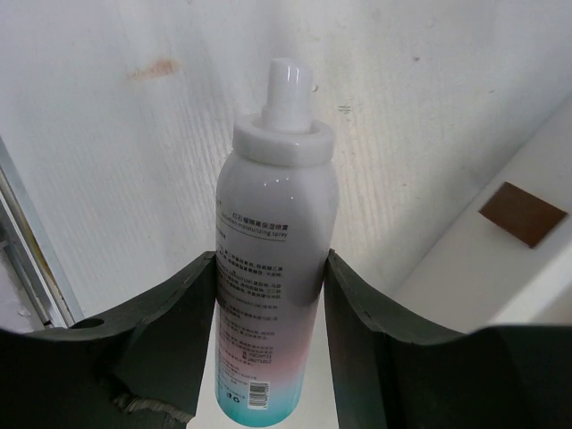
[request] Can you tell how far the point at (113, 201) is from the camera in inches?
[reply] Roughly 8.6 inches
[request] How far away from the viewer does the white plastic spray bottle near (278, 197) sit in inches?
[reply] Roughly 4.2 inches
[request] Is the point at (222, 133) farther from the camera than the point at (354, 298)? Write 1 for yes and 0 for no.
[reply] 1
